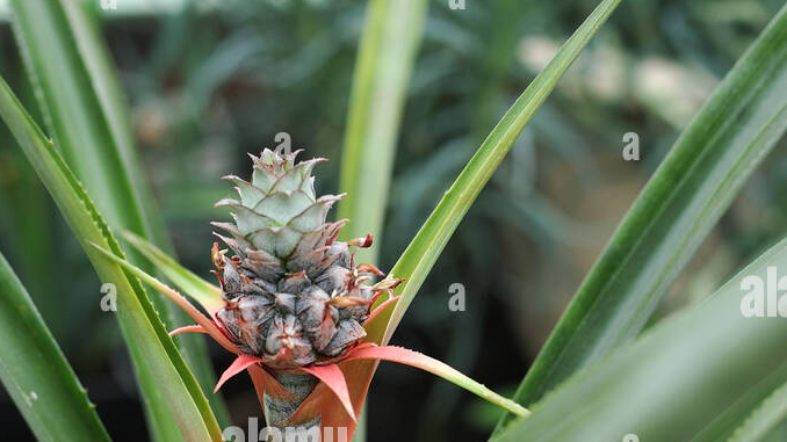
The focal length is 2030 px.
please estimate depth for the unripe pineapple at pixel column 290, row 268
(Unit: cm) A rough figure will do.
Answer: 71
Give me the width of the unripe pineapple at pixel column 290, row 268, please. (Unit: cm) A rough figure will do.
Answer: 5
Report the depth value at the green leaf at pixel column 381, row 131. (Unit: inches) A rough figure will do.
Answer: 36
